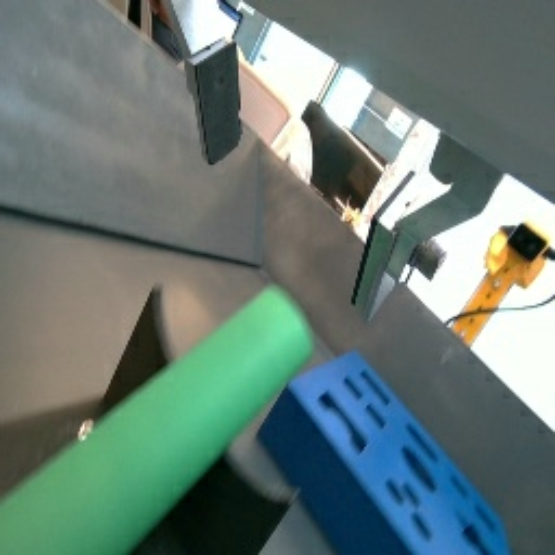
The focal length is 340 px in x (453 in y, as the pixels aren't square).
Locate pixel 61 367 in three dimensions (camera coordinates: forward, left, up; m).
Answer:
(0.222, 0.139, -0.045)

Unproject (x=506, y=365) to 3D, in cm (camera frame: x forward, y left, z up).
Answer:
(287.6, -201.8, -56.7)

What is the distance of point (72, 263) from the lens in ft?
0.987

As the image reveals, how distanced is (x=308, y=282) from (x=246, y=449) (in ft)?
1.162

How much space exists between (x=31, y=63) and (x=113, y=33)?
0.377ft

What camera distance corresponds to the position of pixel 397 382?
536 mm

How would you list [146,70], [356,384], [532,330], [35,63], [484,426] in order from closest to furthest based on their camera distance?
[35,63], [356,384], [146,70], [484,426], [532,330]

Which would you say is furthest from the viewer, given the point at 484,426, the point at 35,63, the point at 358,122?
the point at 358,122

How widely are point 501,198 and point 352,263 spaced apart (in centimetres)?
286.6

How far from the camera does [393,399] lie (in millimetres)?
450

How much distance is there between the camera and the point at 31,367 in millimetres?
208

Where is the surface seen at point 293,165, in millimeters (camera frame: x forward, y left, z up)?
(1323, -88, 327)

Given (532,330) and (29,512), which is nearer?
(29,512)

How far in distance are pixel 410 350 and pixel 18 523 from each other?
52.4 centimetres

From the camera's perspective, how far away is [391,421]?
1.279 feet

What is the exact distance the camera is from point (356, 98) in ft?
14.038

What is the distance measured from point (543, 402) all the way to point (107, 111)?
348.3 centimetres

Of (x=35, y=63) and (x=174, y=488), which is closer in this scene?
(x=174, y=488)

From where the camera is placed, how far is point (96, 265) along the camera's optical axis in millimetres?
321

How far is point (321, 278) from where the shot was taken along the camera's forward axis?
0.605 metres

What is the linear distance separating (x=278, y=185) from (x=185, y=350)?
403 mm

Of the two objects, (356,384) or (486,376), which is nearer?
(356,384)

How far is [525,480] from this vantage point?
460mm
